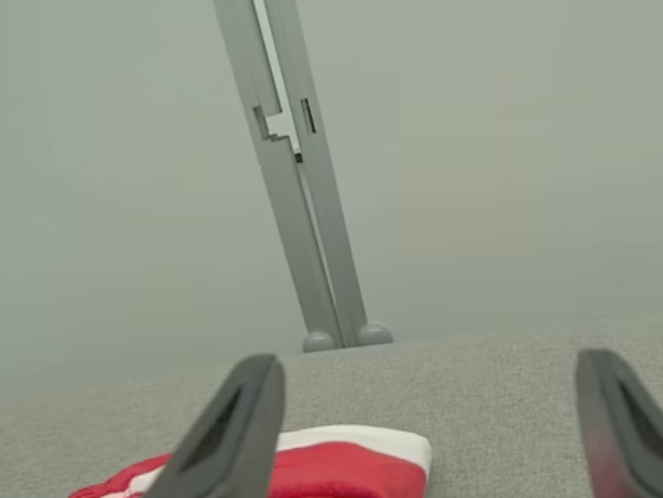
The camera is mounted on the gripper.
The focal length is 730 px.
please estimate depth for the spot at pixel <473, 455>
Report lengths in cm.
34.1 cm, roughly.
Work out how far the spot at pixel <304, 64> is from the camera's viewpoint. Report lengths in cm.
I'd say 75.7 cm.
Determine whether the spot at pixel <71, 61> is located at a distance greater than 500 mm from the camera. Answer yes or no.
Yes
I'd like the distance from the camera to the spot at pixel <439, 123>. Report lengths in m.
The spot at pixel <439, 123> sits about 0.748 m away.
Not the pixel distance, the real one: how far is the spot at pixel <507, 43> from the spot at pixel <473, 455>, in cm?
Close to 48.4 cm.
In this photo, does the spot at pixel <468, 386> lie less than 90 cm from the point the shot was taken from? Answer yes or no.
Yes
